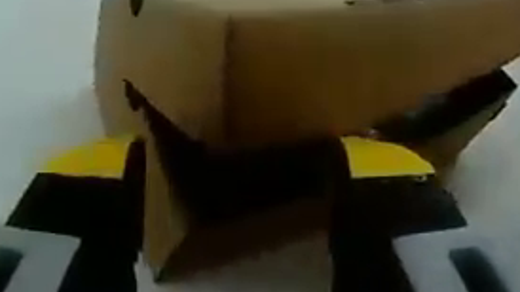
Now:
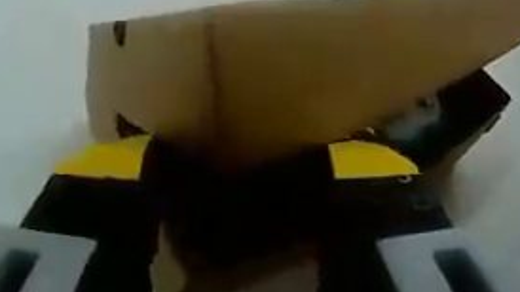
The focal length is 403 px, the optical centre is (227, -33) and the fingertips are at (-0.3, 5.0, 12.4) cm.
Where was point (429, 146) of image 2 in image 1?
[428, 121]
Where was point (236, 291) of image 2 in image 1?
[236, 261]
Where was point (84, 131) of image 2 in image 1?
[90, 97]
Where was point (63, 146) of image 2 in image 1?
[69, 112]
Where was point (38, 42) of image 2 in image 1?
[48, 12]
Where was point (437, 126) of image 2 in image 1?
[438, 105]
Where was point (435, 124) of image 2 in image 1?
[436, 104]
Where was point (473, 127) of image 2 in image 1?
[476, 109]
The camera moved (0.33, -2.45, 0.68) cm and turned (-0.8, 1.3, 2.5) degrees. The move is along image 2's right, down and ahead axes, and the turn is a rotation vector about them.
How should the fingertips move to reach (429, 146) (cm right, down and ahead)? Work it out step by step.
Same point in image 1: (428, 121)
Lens distortion: too large to triangulate
Depth ≈ 24.3 cm
Right of the camera ≈ 14.6 cm
Down from the camera ≈ 13.0 cm
From the fingertips = (right, down, depth) - fingertips = (14.6, 13.0, 24.3) - (-0.3, 5.0, 12.4) = (14.9, 8.0, 11.9) cm
Is that point where the fingertips would close? no
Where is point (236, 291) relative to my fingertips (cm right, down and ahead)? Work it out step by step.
Same point in image 1: (236, 261)
Lens distortion: too large to triangulate
Depth ≈ 18.2 cm
Right of the camera ≈ 0.5 cm
Down from the camera ≈ 19.3 cm
From the fingertips = (right, down, depth) - fingertips = (0.5, 19.3, 18.2) - (-0.3, 5.0, 12.4) = (0.8, 14.3, 5.8) cm
Is that point where the fingertips would close? no
